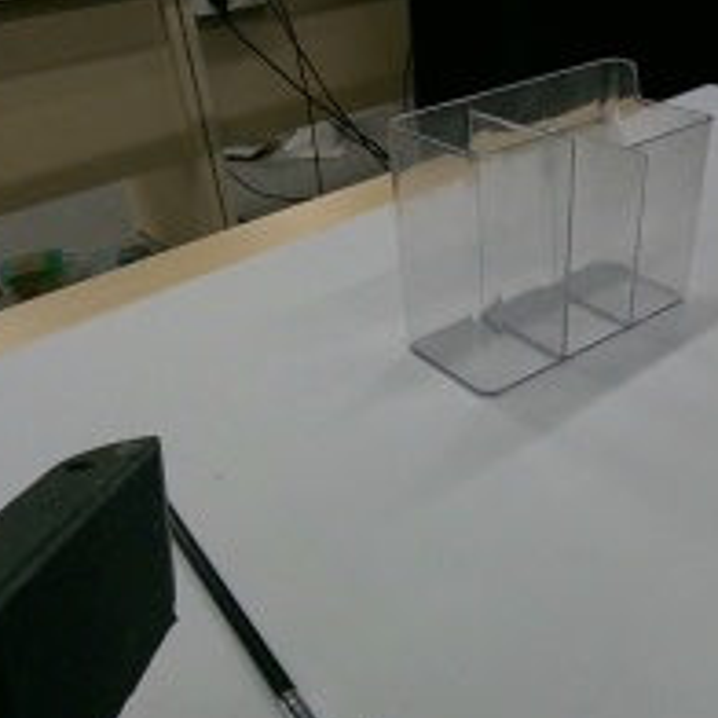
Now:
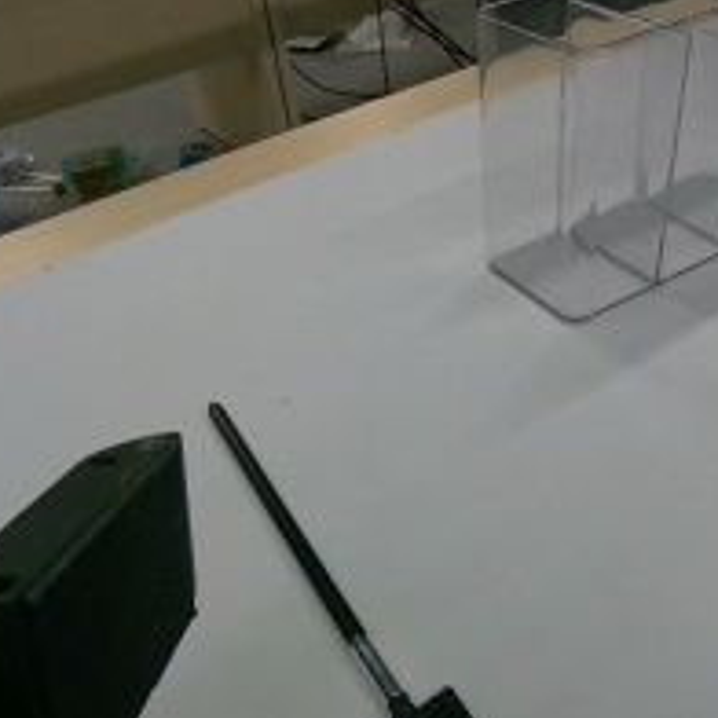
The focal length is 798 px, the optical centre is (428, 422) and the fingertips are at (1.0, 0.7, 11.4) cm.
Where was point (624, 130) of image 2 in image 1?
[523, 224]
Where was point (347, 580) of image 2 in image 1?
[276, 640]
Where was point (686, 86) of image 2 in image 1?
[576, 185]
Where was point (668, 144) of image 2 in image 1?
[564, 236]
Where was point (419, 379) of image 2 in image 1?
[345, 452]
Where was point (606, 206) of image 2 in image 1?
[513, 293]
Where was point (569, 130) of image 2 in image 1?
[476, 226]
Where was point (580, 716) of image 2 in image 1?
out of view
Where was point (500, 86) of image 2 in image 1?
[413, 188]
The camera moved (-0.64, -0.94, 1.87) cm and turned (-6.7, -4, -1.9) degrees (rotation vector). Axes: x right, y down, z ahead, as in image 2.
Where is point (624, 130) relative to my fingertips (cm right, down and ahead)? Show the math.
Match in image 1: (523, 224)
Lens distortion: small
Corrected for the turn = (523, 224) rotated by (6.7, 4, 1.9) degrees = (593, 123)
Shift in x = 593 - 624 = -31 px
Pixels from centre = 593 - 428 = 165 px
Depth = (focal length * move right - pixels from centre * move ahead) / shift = (798 * (-0.64) - 165 * 1.87) / (-31) = (-510.72 - 308.55) / (-31) = -819.27 / (-31) = 26.4 cm
Right of the camera = (x - centre x) * depth / focal length = (624 - 428) * 26.4 / 798 = 6.5 cm
Down from the camera = (y - centre y) * depth / focal length = (130 - 422) * 26.4 / 798 = -9.7 cm
From the fingertips = (right, down, depth) - fingertips = (6.5, -9.7, 26.4) - (1.0, 0.7, 11.4) = (5.5, -10.4, 15.0) cm
Between the fingers? no
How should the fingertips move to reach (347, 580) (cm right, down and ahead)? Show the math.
Match in image 1: (276, 640)
Lens distortion: small
Corrected for the turn = (276, 640) rotated by (6.7, 4, 1.9) degrees = (331, 537)
Shift in y = 537 - 580 = -43 px
Pixels from centre = 537 - 422 = 115 px
Depth = (focal length * move down - pixels from centre * move ahead) / shift = (798 * (-0.94) - 115 * 1.87) / (-43) = (-750.12 - 215.05) / (-43) = -965.17 / (-43) = 22.4 cm
Right of the camera = (x - centre x) * depth / focal length = (347 - 428) * 22.4 / 798 = -2.3 cm
Down from the camera = (y - centre y) * depth / focal length = (580 - 422) * 22.4 / 798 = 4.4 cm
From the fingertips = (right, down, depth) - fingertips = (-2.3, 4.4, 22.4) - (1.0, 0.7, 11.4) = (-3.3, 3.7, 11.0) cm
Between the fingers? no
